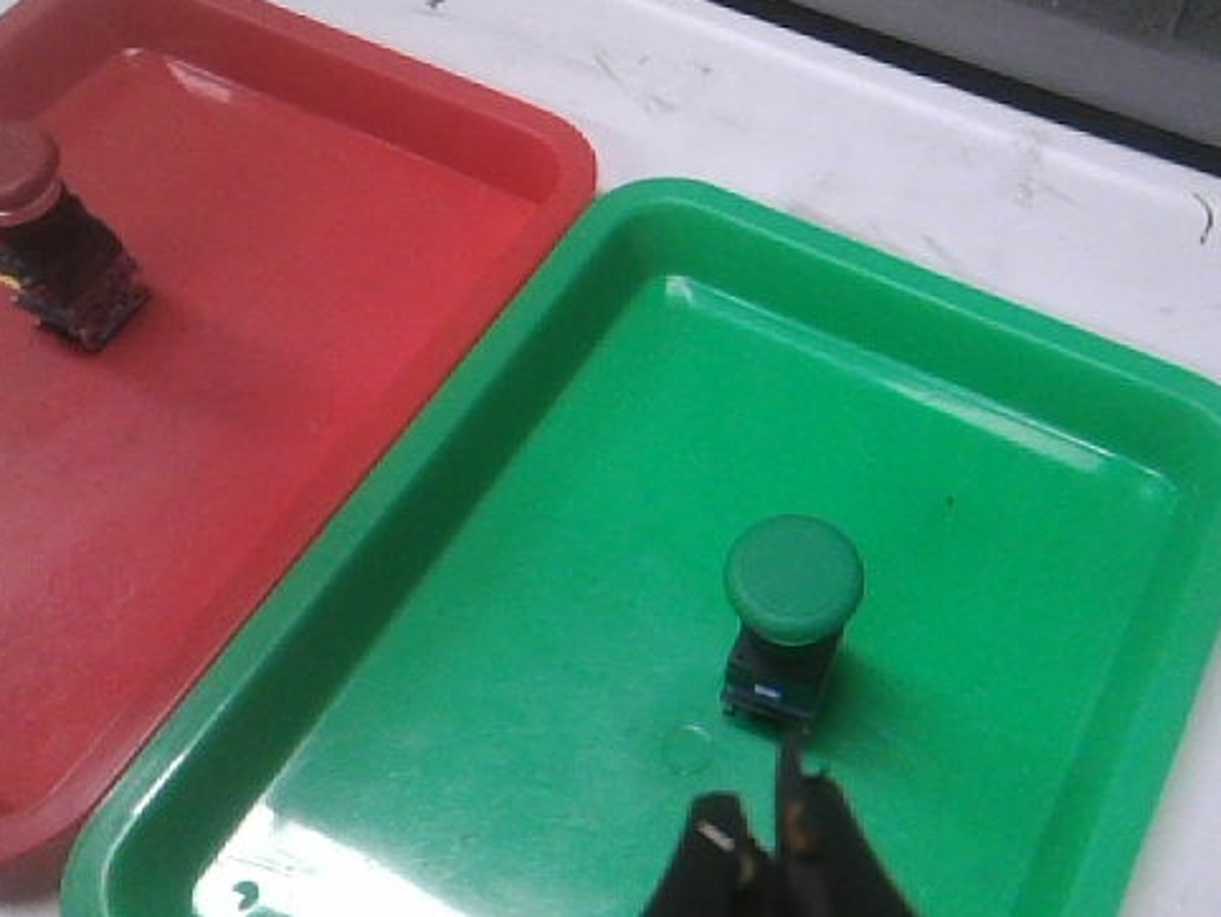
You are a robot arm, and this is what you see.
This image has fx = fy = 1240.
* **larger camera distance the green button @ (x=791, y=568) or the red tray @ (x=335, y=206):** red tray
